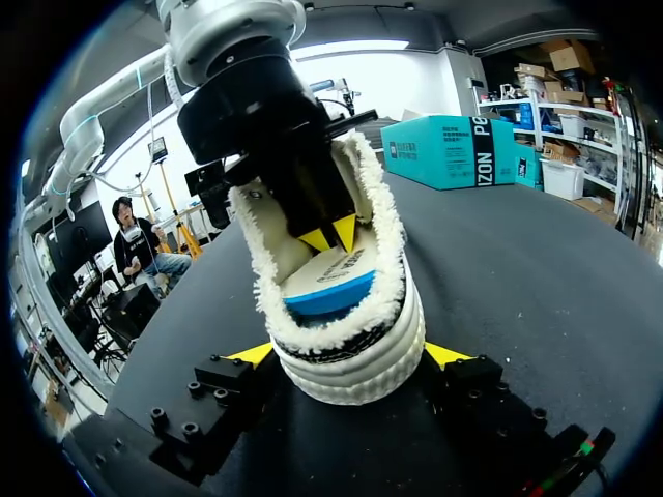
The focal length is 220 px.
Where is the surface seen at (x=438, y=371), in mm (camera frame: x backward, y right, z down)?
(-72, 36, 42)

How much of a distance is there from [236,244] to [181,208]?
3.77 m

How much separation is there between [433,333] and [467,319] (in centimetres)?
2.5

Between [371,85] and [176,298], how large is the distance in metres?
3.57

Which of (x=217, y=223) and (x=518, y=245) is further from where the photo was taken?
(x=217, y=223)

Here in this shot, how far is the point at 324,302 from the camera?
0.08m

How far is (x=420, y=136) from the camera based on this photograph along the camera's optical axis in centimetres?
36.3

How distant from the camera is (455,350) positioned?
100 mm

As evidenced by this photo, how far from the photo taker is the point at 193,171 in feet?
7.59

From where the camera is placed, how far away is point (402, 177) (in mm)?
531

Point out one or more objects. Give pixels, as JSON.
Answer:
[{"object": "fleece-lined white shoe", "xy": [312, 333]}]

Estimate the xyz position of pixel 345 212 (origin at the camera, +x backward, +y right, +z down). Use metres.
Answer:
(-0.166, 0.000, -0.040)

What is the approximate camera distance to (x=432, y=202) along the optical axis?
31.7 cm

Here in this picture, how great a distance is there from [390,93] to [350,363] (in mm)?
3638

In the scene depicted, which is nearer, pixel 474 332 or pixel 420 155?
pixel 474 332

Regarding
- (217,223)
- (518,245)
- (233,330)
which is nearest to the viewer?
(233,330)

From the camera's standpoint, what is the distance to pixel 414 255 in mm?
190

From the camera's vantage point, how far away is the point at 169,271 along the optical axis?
1.50 m
